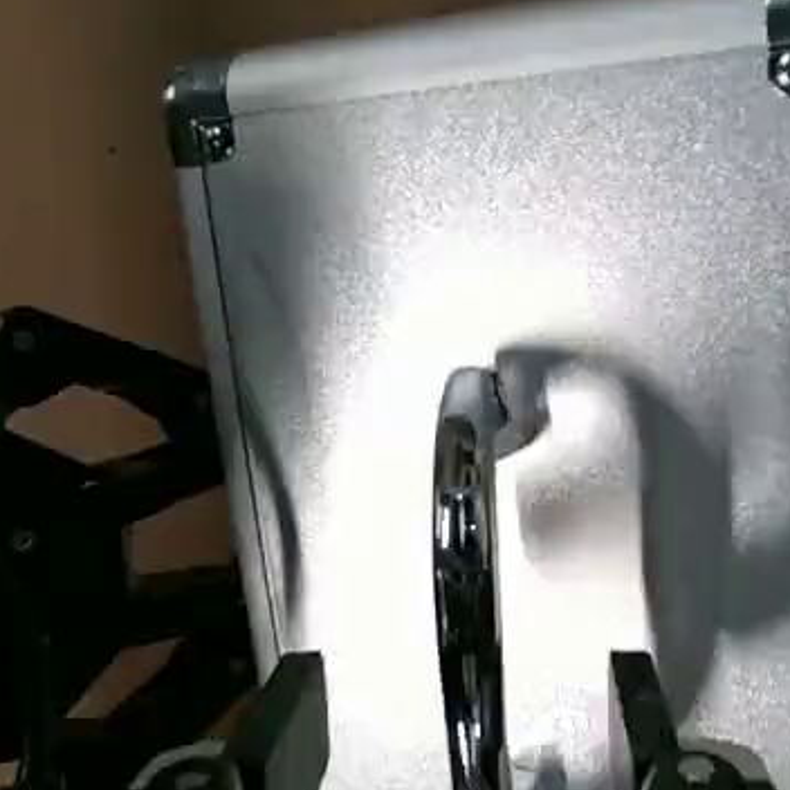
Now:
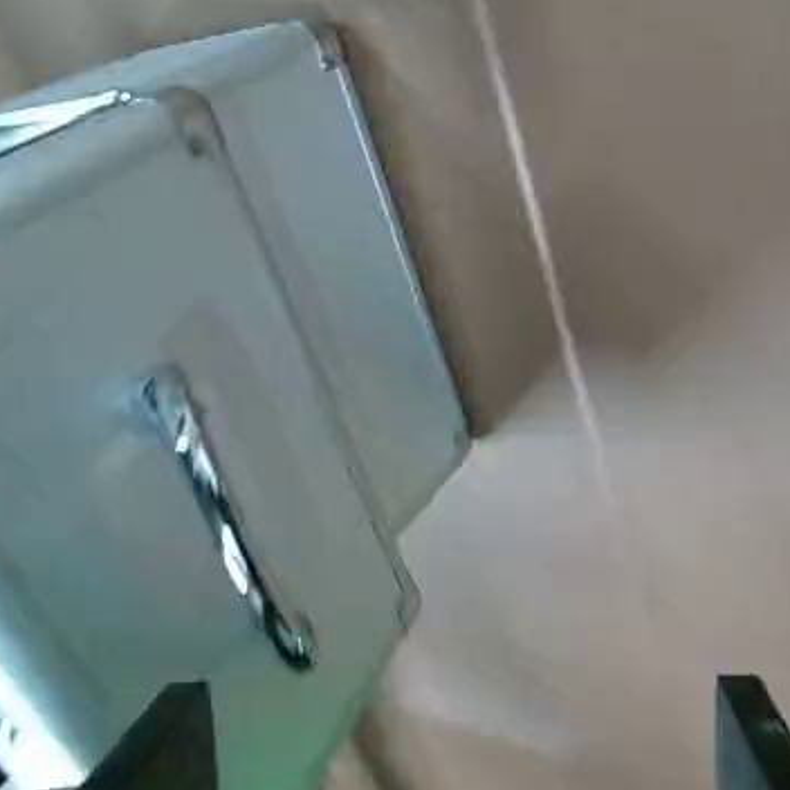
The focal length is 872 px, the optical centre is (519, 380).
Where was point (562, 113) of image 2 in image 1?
out of view
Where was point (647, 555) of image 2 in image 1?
out of view
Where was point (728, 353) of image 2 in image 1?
out of view
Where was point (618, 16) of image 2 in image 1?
out of view
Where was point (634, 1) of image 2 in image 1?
out of view
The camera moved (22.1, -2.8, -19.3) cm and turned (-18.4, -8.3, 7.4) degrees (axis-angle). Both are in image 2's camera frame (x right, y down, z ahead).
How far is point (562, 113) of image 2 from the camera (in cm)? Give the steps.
In image 1: out of view, so can't triangulate
Depth by eye ≈ 36.4 cm
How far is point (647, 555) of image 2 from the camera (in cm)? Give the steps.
In image 1: out of view, so can't triangulate
Depth by eye ≈ 49.6 cm
